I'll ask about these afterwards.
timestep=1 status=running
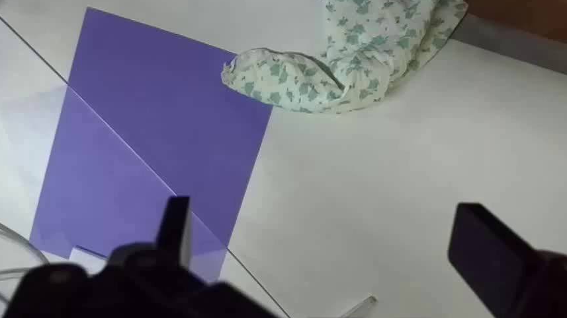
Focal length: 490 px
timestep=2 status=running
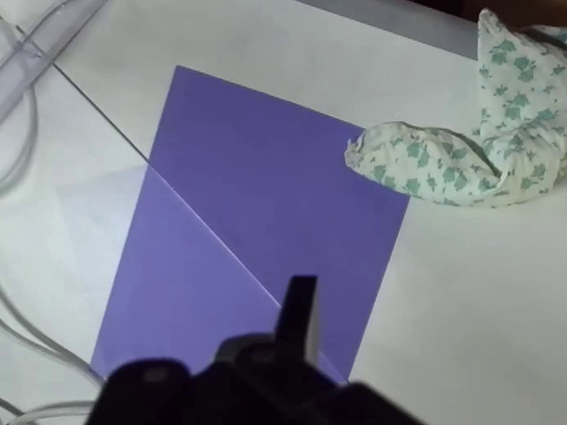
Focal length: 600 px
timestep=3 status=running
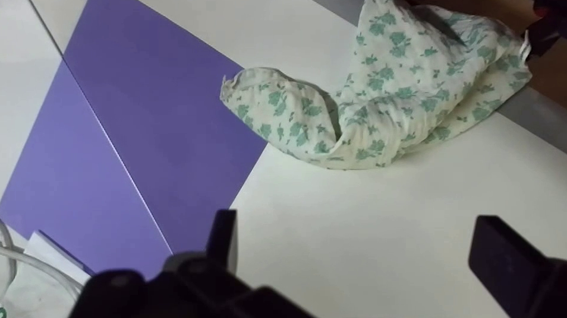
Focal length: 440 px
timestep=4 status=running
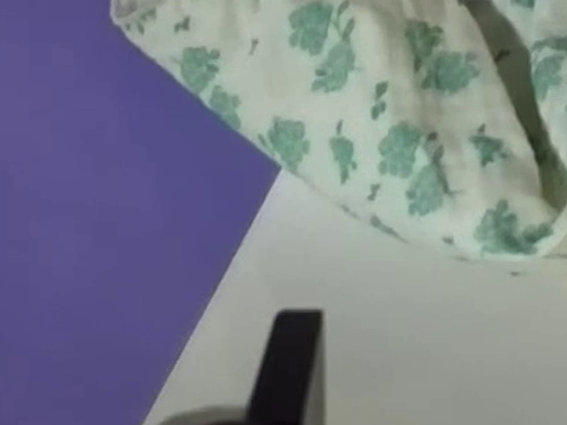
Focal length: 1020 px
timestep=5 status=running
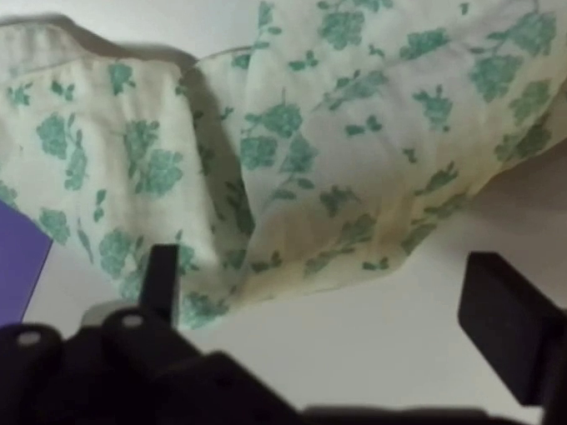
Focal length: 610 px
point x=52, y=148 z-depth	18.9 centimeters
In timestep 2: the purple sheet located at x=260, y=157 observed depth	60.3 centimeters
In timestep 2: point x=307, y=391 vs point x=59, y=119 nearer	point x=307, y=391
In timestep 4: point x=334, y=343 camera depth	35.0 centimeters
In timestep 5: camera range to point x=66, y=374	10.8 centimeters
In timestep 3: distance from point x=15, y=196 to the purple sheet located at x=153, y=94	23.2 centimeters
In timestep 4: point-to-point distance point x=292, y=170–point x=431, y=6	6.1 centimeters
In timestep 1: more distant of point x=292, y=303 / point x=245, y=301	point x=292, y=303
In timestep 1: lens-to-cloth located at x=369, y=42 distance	57.0 centimeters
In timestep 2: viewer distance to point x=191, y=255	62.4 centimeters
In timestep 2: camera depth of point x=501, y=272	55.1 centimeters
